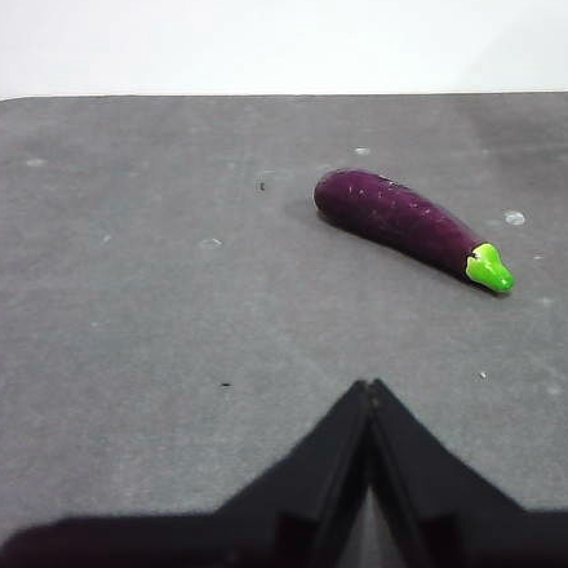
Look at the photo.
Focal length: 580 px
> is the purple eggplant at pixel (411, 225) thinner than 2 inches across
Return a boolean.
True
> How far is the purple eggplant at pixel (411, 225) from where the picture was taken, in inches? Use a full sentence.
Relative to the camera, the purple eggplant at pixel (411, 225) sits at a depth of 15.5 inches.
